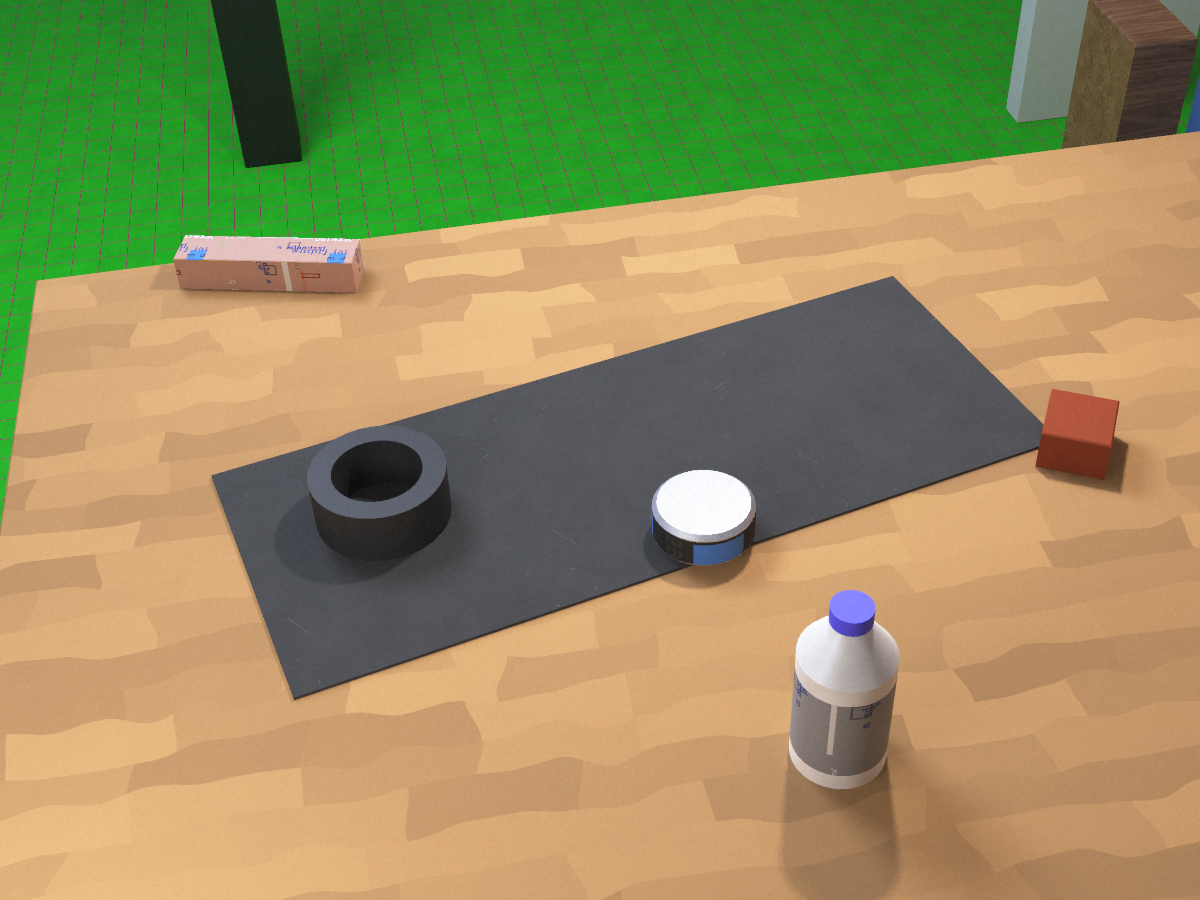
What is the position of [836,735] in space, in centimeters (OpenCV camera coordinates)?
(16.1, 19.4, 107.5)

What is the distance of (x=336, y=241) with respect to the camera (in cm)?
158.9

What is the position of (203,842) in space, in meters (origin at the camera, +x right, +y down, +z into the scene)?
(-0.275, 0.273, 1.097)

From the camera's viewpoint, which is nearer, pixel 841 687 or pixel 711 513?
pixel 841 687

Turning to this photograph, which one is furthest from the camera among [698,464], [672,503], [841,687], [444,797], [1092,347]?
[1092,347]

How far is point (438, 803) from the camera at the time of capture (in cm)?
111.5

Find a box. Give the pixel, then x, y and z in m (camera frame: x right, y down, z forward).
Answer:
[269,264], at (-0.329, -0.184, 1.570)

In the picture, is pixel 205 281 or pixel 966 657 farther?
pixel 205 281

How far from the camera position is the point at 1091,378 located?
1.45m

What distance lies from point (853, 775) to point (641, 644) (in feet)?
0.66

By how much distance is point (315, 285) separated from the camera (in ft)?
5.19

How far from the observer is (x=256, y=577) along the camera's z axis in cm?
128.4

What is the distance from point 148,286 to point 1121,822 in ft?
3.47

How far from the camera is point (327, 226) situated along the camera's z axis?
297.3cm

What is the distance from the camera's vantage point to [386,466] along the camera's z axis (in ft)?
4.44

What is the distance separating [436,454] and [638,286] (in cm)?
35.5

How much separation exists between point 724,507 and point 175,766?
0.47 metres

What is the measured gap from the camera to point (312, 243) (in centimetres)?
158.8
